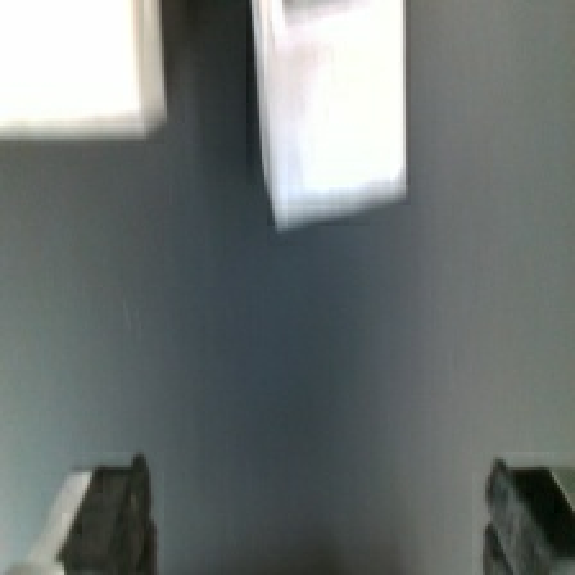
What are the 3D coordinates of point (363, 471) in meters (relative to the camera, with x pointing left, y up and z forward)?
(-0.024, -0.036, 0.139)

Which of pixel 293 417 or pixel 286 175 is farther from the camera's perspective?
pixel 293 417

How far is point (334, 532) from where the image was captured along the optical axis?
0.140 metres

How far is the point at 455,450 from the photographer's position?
0.467 feet

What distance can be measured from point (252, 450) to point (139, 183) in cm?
5.8

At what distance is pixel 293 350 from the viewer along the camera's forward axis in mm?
128

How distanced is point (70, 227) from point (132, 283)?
0.71 inches

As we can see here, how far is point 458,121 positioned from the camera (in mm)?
124

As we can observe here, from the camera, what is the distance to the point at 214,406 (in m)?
0.127

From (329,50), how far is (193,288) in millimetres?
59

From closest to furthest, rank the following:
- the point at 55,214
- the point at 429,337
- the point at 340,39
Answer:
the point at 340,39
the point at 55,214
the point at 429,337

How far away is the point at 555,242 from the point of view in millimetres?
135

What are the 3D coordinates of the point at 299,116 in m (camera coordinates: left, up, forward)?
(-0.002, 0.020, 0.087)

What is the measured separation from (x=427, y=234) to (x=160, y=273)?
0.269 feet

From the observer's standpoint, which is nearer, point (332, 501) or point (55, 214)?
point (55, 214)

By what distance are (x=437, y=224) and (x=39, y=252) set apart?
0.117m

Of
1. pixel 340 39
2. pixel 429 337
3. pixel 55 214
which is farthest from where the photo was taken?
pixel 429 337

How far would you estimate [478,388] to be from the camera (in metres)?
0.140

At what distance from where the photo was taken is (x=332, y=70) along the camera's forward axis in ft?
0.283

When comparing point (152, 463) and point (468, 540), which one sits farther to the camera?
point (468, 540)

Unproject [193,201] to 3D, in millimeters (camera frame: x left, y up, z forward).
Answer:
(28, 13, 117)

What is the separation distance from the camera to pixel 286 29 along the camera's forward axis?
3.29 inches

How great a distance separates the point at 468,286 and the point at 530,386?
3.4 cm
